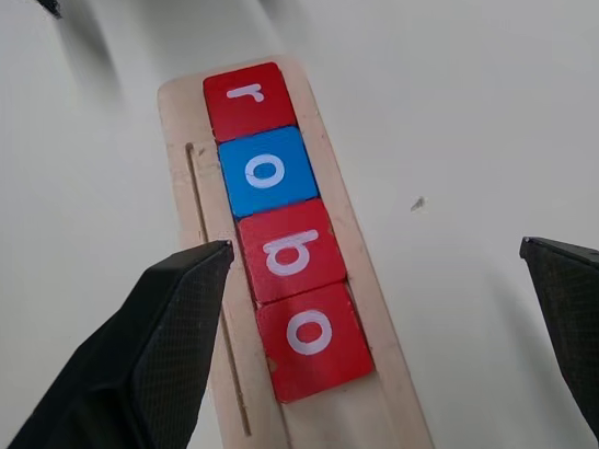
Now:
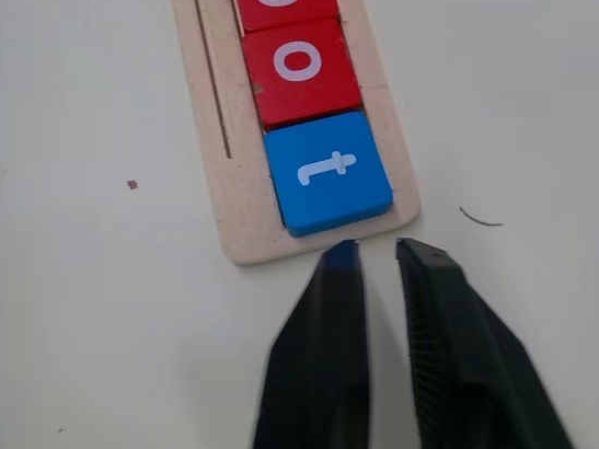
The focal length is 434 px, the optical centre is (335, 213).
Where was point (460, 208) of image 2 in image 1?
out of view
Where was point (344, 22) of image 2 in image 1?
[351, 279]
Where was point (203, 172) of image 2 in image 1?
[221, 446]
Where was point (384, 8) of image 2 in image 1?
[389, 253]
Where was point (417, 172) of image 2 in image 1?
[434, 429]
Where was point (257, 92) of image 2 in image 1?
[273, 369]
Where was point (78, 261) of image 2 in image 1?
out of view
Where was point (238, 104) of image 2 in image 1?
[254, 374]
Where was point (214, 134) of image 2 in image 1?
[231, 407]
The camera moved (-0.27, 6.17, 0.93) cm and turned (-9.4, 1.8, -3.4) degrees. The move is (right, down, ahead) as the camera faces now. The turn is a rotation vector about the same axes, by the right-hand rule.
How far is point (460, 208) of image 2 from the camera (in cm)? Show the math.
In image 1: out of view, so can't triangulate
Depth ≈ 14.0 cm
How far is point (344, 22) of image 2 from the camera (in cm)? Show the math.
In image 1: (351, 279)
Lens distortion: small
Corrected for the turn = (351, 279) rotated by (9.4, -1.8, 3.4) degrees = (335, 208)
Shift in y = 208 - 22 = 186 px
Pixels from centre = 208 - 213 = -5 px
Depth = (focal length × move down - pixels from centre × move ahead) / shift = (434 × 6.17 - (-5) × 0.93) / 186 = (2677.78 - (-4.65)) / 186 = 2682.43 / 186 = 14.4 cm
